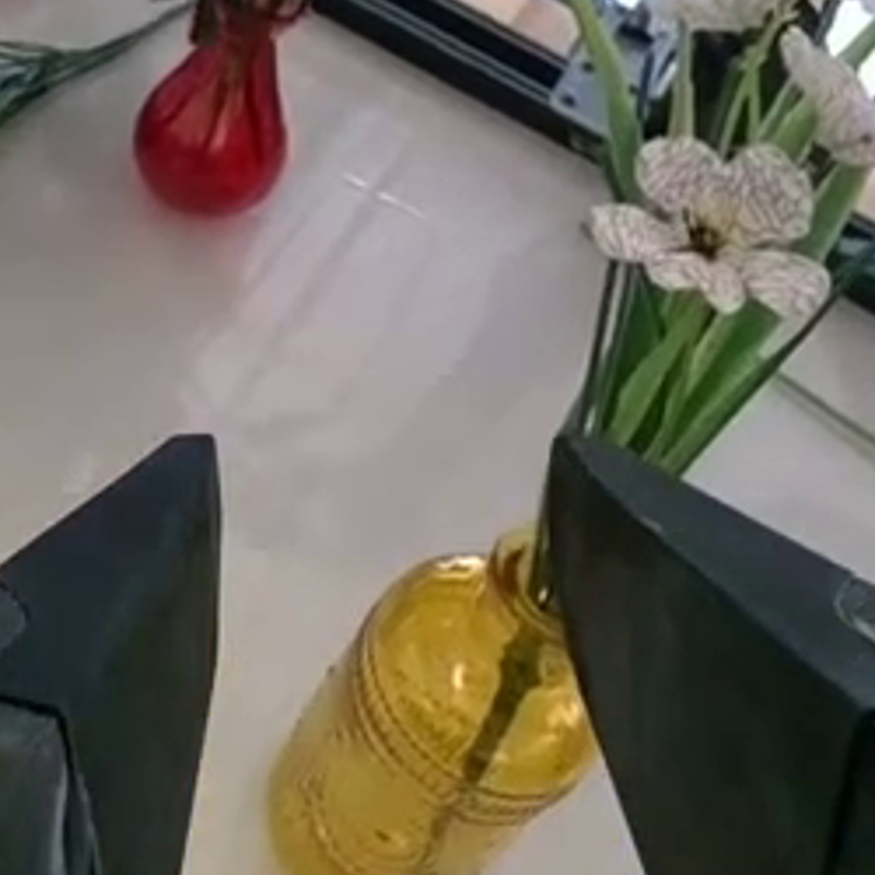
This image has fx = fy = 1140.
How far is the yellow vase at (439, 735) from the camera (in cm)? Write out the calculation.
Actual size ≈ 5.8 cm
Edge pixels: (354, 641), (524, 828)
Size in the image = √((524 - 354)² + (828 - 641)²) = 253 px
Depth = focal length × actual size / size in the image = 1140 × 5.8 / 253 = 26.1 cm
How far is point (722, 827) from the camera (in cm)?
7.3
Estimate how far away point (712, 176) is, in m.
0.182
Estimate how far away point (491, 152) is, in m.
0.642
